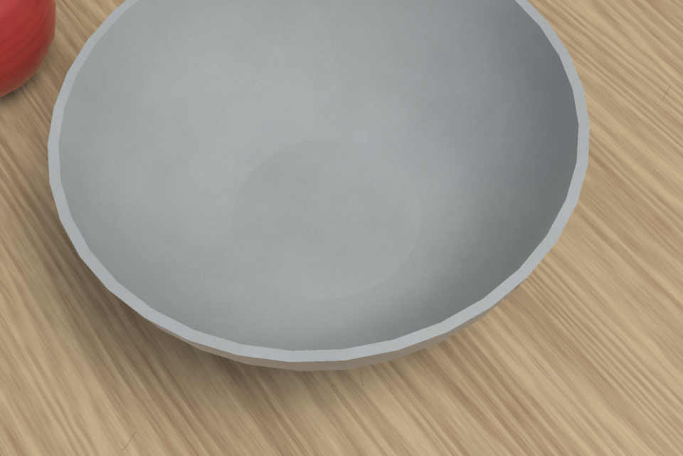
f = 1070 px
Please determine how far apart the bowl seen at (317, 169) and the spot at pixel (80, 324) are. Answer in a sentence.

Measured point to point, the bowl seen at (317, 169) and the spot at pixel (80, 324) are 3.5 inches apart.

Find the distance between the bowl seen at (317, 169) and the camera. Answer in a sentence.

The distance from the camera to the bowl seen at (317, 169) is 13.7 inches.

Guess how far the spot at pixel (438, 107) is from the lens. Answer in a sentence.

Along the camera's viewing axis, the spot at pixel (438, 107) is 13.7 inches out.

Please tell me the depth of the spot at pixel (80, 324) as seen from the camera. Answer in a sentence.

The distance between the lens and the spot at pixel (80, 324) is 12.9 inches.

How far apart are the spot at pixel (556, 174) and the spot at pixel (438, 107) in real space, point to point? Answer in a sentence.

The estimated distance from the spot at pixel (438, 107) to the spot at pixel (556, 174) is 2.4 inches.

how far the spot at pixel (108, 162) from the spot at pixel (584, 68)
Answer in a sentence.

The actual distance between the spot at pixel (108, 162) and the spot at pixel (584, 68) is close to 6.6 inches.

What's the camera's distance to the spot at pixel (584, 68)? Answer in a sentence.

The camera sees the spot at pixel (584, 68) at a depth of 14.7 inches.

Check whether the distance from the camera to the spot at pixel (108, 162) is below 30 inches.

Yes

